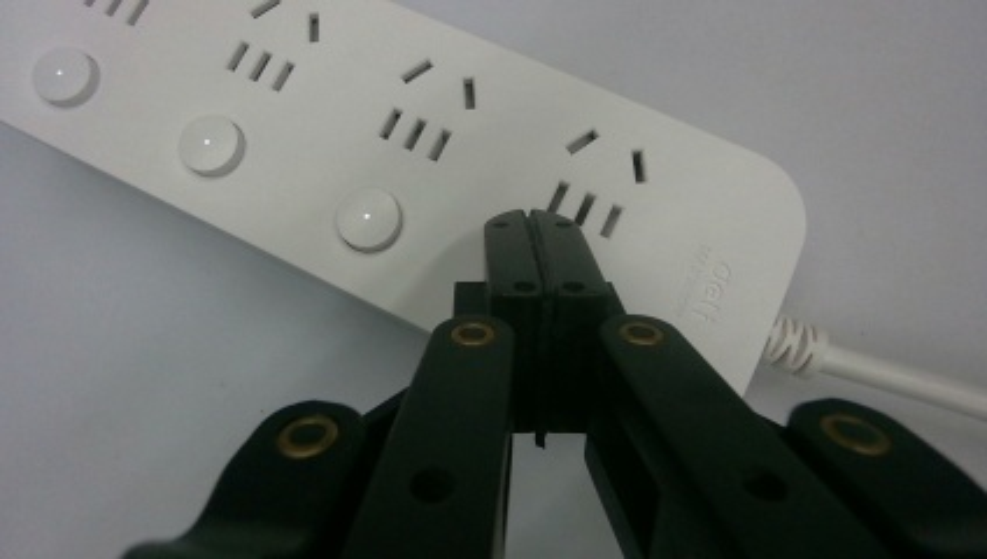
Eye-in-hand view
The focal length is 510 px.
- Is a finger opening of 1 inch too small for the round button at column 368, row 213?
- No.
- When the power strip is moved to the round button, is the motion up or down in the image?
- Down.
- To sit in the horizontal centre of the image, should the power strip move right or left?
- Right.
